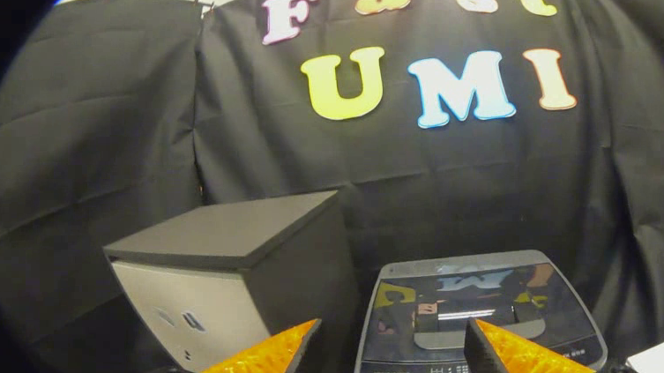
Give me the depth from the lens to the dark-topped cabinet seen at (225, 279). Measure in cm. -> 27.5 centimeters
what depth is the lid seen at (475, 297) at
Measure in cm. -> 43.5 centimeters
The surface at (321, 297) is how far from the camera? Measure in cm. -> 40.8 centimeters
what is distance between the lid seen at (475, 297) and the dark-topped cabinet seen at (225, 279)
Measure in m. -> 0.428 meters
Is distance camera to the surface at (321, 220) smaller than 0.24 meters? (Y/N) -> N
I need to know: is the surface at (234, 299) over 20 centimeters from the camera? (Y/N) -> Y
